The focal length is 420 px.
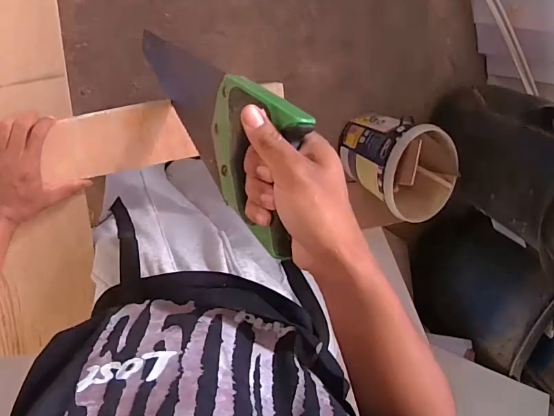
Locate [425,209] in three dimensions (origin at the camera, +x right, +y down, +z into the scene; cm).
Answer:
(50.9, 0.7, 137.4)

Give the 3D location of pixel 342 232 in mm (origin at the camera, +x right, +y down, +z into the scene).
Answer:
(49, 18, 310)

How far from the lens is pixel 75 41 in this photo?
45.15 inches

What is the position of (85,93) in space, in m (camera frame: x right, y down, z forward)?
(-0.573, -0.359, 1.166)

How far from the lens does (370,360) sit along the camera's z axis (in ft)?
1.113

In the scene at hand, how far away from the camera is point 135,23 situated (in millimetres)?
1128

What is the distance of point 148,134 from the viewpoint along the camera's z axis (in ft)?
1.738

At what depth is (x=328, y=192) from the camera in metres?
0.310

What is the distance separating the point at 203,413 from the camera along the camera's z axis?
22.9 centimetres

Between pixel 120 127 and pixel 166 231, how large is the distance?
0.535 ft

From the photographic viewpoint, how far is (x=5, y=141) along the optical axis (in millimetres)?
412

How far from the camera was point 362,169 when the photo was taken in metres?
1.444

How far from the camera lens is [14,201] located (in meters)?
0.438
